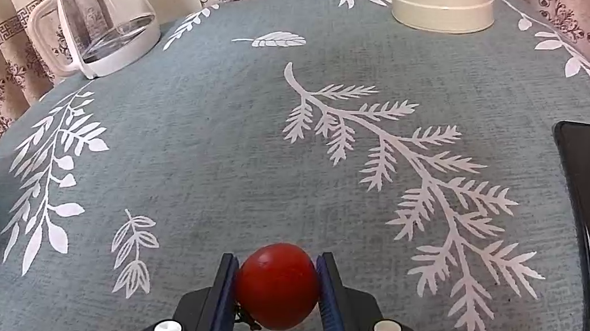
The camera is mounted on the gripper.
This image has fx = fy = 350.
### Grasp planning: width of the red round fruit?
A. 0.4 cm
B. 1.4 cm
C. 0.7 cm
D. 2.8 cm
D. 2.8 cm

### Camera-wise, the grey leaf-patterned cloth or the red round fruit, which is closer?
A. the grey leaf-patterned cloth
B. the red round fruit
B. the red round fruit

